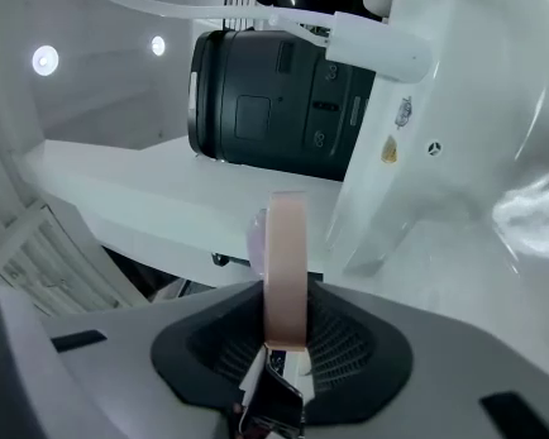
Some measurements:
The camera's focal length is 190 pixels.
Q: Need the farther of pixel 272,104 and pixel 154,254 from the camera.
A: Probably pixel 154,254.
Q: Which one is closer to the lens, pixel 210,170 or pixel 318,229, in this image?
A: Pixel 318,229.
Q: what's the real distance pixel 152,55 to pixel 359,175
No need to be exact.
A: Roughly 6063 mm.
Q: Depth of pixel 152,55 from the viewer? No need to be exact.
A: Maybe 3393 mm.
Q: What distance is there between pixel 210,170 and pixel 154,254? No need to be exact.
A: ~1202 mm
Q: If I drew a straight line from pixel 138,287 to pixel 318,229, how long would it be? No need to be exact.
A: 2892 mm or so.
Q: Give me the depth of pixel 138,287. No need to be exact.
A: It's roughly 2359 mm from the lens.
